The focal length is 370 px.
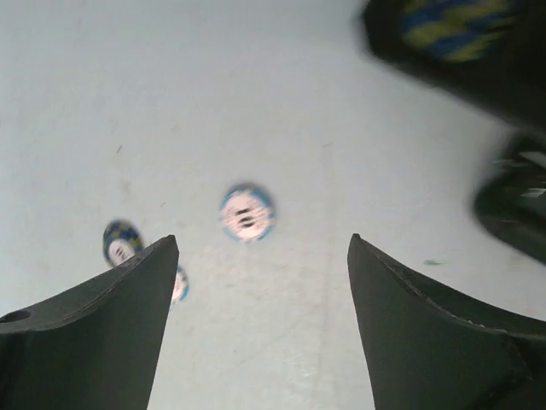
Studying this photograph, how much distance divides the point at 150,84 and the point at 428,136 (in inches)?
7.54

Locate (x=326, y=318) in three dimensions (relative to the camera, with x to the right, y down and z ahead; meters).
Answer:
(0.040, 0.085, 0.277)

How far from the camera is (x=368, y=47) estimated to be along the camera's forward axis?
170 mm

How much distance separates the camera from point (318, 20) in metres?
0.218

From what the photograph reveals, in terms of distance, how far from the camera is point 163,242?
135mm

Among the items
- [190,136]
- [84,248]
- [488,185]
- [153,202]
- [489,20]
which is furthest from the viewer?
[84,248]

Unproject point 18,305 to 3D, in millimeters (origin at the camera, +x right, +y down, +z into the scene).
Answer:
(-274, 108, 386)

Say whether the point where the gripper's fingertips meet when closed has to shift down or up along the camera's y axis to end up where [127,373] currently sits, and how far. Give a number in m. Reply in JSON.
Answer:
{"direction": "down", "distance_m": 0.028}

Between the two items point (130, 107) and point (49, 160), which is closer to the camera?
point (130, 107)

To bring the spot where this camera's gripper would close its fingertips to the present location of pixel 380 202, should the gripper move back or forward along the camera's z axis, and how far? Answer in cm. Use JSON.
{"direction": "forward", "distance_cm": 9.0}

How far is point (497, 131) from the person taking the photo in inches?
8.17

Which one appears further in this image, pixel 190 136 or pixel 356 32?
pixel 190 136

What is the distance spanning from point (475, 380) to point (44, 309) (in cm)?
8.5

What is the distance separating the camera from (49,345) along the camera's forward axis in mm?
61

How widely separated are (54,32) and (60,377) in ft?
0.968

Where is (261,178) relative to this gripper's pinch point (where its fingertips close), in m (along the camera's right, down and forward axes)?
(-0.003, -0.036, 0.109)

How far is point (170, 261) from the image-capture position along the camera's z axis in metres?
0.139

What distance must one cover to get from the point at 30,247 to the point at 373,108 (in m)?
0.341

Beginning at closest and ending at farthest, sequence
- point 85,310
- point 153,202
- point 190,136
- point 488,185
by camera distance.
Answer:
1. point 85,310
2. point 488,185
3. point 190,136
4. point 153,202

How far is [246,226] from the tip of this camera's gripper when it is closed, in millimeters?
123

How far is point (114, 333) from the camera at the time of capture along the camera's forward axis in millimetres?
88

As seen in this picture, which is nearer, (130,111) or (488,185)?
(488,185)

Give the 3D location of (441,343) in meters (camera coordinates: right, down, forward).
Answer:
(0.033, 0.027, 0.073)

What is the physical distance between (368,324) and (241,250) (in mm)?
169

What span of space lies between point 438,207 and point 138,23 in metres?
0.234

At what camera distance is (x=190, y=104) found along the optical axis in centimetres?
25.8

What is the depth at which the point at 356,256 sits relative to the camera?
13.7 centimetres
